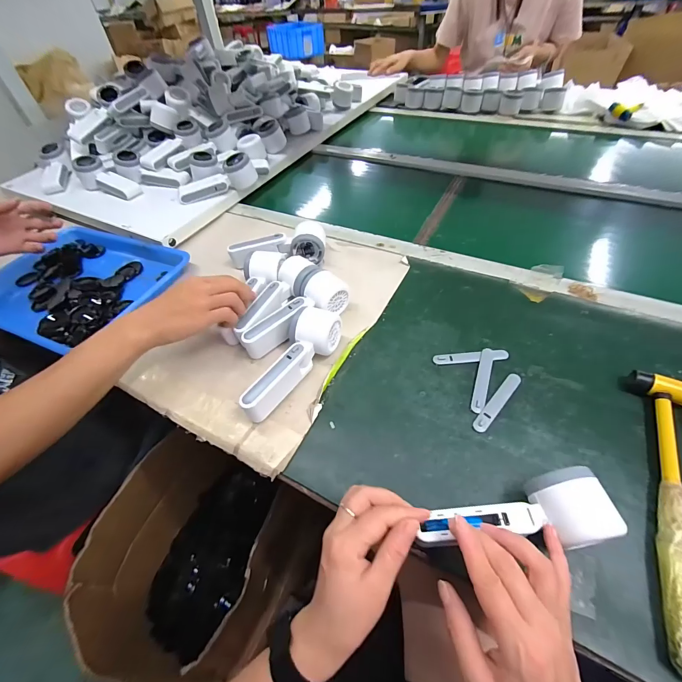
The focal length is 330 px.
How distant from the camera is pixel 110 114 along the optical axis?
80.6cm

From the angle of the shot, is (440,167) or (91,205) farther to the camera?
(440,167)

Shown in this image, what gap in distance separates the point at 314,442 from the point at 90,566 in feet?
1.837

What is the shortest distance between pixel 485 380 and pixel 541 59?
57.93 inches

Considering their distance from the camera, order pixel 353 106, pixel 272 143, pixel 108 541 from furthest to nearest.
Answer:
pixel 353 106 → pixel 272 143 → pixel 108 541

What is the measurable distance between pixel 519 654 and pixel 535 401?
0.250 meters

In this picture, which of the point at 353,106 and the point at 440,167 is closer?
the point at 440,167

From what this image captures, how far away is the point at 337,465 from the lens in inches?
14.13

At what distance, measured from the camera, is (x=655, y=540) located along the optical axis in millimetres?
289

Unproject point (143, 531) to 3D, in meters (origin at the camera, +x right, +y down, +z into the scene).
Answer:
(-0.439, 0.424, 0.732)

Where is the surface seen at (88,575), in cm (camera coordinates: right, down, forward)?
(-46.0, 42.7, 60.0)

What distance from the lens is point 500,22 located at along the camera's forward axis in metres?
1.208

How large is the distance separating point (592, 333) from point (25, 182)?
4.033 feet

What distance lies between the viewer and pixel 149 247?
612 mm

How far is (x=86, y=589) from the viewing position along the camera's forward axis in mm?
601

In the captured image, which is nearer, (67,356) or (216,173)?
(67,356)

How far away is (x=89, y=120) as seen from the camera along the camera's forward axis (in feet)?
2.650

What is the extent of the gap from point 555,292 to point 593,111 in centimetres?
80.4

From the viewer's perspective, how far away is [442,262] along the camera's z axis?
553 millimetres

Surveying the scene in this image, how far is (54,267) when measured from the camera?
62.8cm

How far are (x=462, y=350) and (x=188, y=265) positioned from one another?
0.495 m

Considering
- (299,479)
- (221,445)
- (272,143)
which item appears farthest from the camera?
(272,143)

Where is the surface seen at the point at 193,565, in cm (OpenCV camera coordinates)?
(-34.8, 52.9, 77.7)
